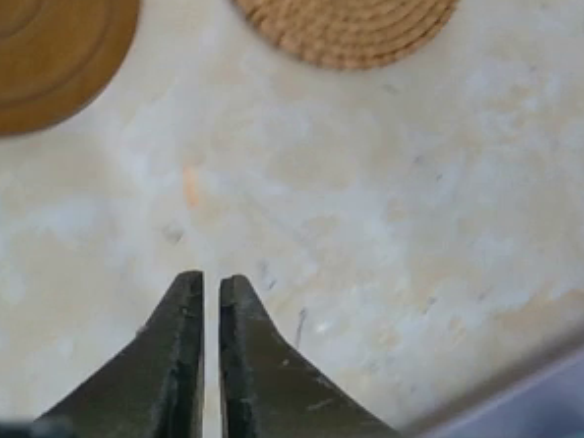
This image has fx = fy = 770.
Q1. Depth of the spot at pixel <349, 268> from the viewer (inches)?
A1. Approx. 11.7 inches.

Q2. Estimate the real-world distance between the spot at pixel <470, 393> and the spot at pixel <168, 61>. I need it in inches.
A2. Approx. 6.8 inches.

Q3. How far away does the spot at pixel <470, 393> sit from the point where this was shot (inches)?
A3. Approx. 12.2 inches.

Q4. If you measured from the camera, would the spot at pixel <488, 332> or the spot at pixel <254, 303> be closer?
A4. The spot at pixel <254, 303>.

